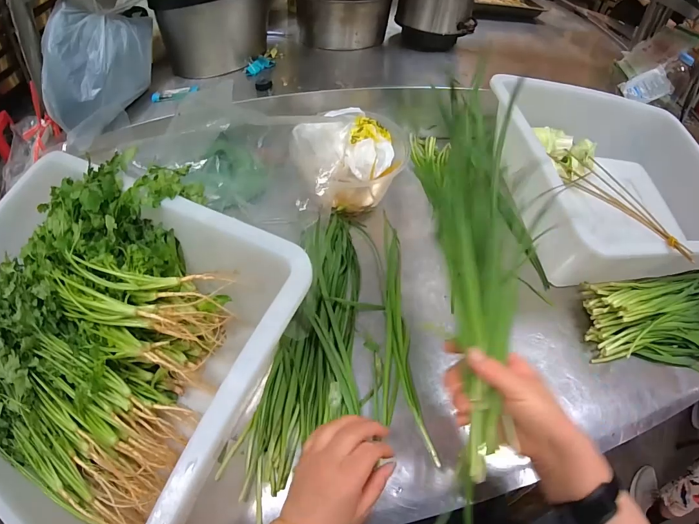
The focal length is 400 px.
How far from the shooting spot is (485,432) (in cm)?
31.2

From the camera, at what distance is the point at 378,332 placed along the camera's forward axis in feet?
1.591

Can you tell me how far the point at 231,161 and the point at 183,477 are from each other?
0.452 m

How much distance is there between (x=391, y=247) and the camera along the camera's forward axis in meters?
0.560

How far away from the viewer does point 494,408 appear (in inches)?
12.47

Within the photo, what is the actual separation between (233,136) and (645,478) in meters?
1.468

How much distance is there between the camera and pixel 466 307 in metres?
0.342

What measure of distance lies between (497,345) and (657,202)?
2.144ft

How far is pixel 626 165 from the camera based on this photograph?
72.8cm

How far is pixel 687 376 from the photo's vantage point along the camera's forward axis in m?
0.447

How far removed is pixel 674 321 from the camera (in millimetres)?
460

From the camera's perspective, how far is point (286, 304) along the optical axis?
13.18 inches

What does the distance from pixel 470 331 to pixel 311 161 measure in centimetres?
31.5

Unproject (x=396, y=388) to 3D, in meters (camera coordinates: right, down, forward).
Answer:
(0.052, 0.146, 0.441)

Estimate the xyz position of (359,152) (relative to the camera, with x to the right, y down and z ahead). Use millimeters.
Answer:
(12, -160, 567)

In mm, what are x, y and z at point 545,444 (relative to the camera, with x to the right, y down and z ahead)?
(164, 152, 280)

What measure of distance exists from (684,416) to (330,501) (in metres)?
1.531
